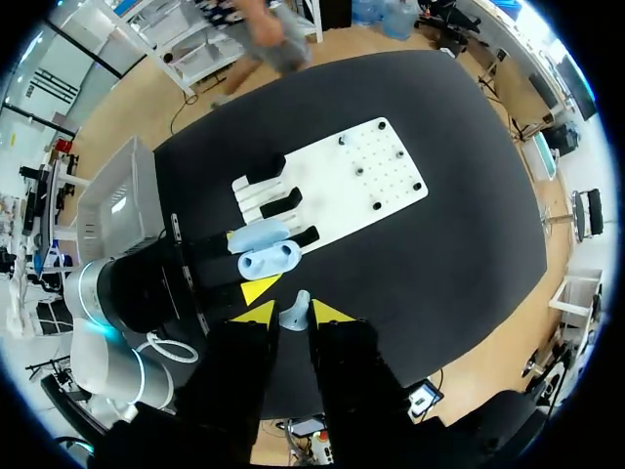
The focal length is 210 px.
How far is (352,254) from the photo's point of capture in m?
0.309

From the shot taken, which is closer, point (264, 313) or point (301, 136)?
point (264, 313)

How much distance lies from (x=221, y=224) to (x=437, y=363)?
1.618ft

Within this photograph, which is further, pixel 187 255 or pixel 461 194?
pixel 461 194

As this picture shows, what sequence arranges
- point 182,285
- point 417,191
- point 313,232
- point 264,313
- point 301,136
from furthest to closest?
point 301,136, point 417,191, point 313,232, point 182,285, point 264,313

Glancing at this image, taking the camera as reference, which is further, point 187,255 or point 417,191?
point 417,191

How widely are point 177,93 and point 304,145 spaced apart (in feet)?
5.991

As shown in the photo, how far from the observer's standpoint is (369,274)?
0.995ft

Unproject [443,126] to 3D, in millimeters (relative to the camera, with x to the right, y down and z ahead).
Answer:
(283, -201, 299)

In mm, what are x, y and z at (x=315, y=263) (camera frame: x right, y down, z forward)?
(24, 54, 314)

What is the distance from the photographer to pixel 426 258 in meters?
0.292

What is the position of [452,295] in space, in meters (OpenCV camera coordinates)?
(0.268, 0.119, 0.278)

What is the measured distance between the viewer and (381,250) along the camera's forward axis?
0.303 metres

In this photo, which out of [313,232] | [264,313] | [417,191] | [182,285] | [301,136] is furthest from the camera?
[301,136]

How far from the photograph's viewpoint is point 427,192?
293mm

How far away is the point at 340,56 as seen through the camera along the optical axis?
3.702 ft

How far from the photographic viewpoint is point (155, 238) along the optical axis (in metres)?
0.337

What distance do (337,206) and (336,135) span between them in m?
0.123

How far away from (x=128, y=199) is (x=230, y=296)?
45.2 cm

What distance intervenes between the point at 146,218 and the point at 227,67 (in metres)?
1.579

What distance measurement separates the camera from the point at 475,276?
27.2 centimetres

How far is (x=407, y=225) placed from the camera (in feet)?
0.983

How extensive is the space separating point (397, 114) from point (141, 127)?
6.949 ft
